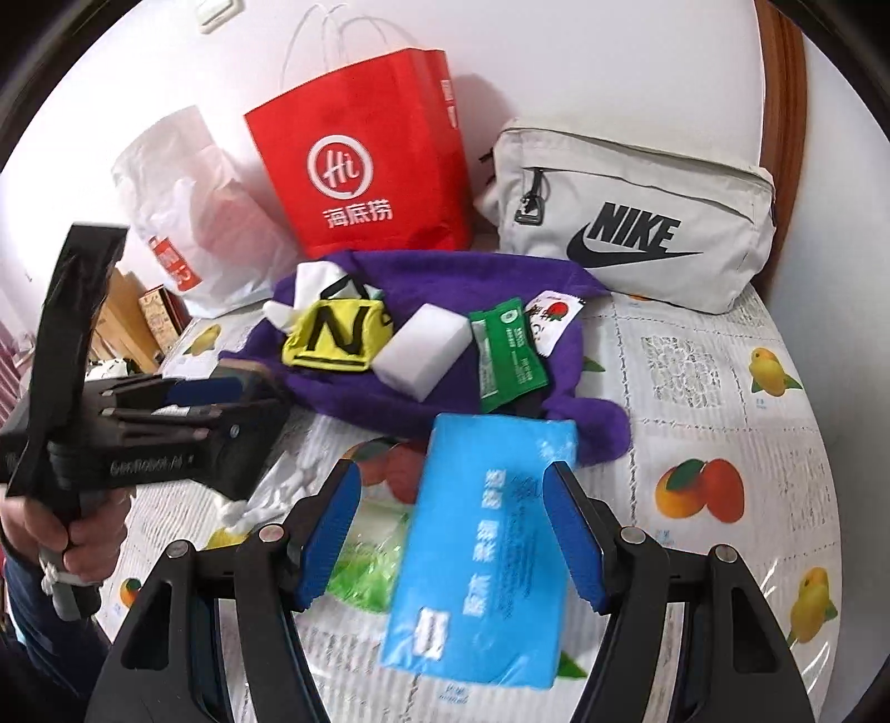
Tell me the x, y and z of the white sponge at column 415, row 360 as seen from the camera, in cm, with x right, y down, z forward. -> -2.9, -1.5, 27.8
Estimate where the blue tissue pack is relative to the camera in 3D, returning x, y, z in cm with axes x right, y down, z forward. -> 1.5, 9.7, 14.5
